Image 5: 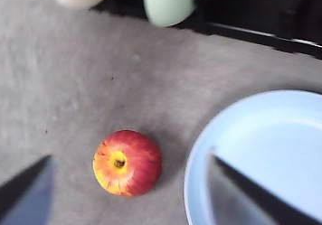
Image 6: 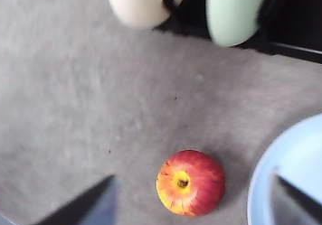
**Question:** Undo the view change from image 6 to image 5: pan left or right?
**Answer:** left

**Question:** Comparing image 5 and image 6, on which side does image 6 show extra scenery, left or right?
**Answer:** left

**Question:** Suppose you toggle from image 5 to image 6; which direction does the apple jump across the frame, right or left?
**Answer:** right

